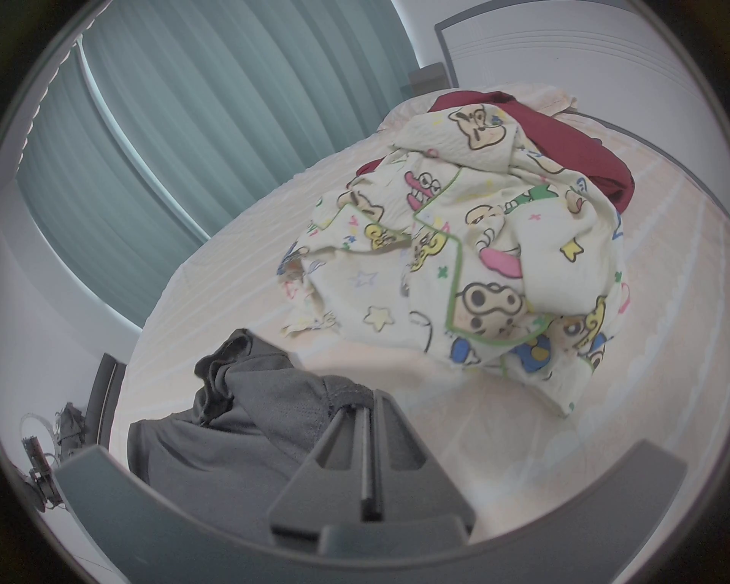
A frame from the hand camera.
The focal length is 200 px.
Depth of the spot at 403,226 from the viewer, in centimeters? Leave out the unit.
16.9
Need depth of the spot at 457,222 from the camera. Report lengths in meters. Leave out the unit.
0.156
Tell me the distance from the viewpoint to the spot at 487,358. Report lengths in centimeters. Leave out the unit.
9.2
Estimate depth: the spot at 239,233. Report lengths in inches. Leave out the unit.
24.5
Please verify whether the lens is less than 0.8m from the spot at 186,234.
No.
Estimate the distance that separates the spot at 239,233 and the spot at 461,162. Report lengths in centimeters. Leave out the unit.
72.8
